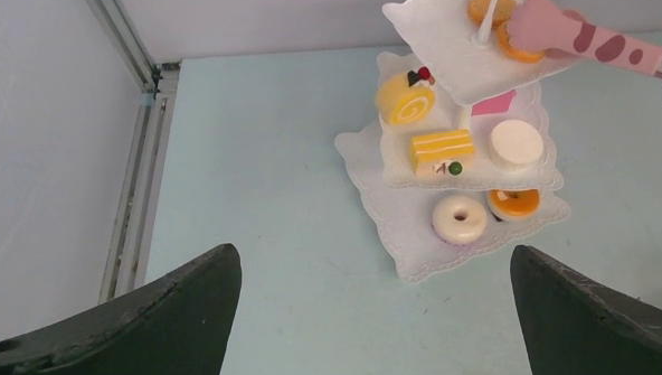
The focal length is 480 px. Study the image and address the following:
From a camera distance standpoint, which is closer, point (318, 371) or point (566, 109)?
point (318, 371)

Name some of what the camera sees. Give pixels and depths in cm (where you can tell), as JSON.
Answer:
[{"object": "pink cake", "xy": [495, 102]}, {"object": "white doughnut", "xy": [459, 218], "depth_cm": 60.0}, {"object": "yellow roll", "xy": [406, 100], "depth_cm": 51.1}, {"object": "yellow wedge", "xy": [443, 146], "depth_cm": 49.8}, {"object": "white round", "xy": [517, 143], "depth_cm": 49.6}]

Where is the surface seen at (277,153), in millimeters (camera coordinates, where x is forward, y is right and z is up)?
(707, -74, 48)

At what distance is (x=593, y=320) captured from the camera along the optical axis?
9.0 cm

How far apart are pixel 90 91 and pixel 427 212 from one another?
482 mm

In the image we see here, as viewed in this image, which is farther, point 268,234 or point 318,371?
point 268,234

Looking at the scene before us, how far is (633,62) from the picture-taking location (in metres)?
0.337

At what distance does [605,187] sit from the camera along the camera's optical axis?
2.067 ft

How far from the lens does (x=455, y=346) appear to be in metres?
0.543

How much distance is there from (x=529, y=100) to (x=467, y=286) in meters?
0.235

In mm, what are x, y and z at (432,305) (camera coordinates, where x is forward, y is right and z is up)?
(571, 123, -142)

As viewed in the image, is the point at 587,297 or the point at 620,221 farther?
the point at 620,221

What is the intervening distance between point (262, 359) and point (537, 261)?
0.490 metres

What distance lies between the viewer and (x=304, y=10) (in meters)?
0.749

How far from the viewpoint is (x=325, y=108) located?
2.439ft

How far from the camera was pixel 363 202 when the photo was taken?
0.632m

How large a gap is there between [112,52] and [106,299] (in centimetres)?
36.2

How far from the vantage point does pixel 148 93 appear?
82.6 centimetres
